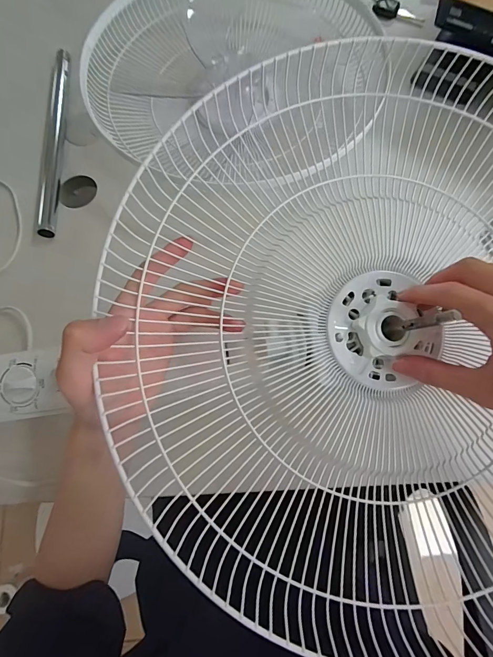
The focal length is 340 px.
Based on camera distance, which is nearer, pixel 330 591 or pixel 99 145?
pixel 330 591

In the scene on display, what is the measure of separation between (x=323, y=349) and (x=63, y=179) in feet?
1.600

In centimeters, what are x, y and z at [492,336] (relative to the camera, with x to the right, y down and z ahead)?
(16.0, 0.5, 21.8)

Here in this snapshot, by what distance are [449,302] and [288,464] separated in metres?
0.170

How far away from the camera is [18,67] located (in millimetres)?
790

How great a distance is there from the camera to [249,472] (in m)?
0.260

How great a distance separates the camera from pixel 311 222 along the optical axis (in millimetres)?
288

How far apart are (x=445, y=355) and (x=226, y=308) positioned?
193 millimetres

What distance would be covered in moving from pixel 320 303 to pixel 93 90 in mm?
491

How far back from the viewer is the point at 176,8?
1.837 feet

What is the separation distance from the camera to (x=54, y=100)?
1.844ft

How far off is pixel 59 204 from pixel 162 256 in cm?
34.6

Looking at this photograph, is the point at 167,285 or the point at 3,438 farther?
the point at 3,438

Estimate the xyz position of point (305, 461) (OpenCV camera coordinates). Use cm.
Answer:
(4.7, 10.7, 27.0)

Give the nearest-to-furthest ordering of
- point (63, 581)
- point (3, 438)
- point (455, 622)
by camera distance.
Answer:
point (455, 622) → point (63, 581) → point (3, 438)

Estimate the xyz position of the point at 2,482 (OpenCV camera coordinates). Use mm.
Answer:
(-301, 190, 414)

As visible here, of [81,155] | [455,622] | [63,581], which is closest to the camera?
[455,622]

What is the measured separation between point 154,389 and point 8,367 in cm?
22.2

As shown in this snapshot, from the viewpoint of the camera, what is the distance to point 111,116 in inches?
20.08

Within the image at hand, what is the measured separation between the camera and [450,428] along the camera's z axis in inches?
11.09

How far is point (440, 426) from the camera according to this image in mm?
283

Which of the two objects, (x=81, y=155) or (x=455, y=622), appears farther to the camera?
(x=81, y=155)

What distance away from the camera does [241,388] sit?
0.273 m
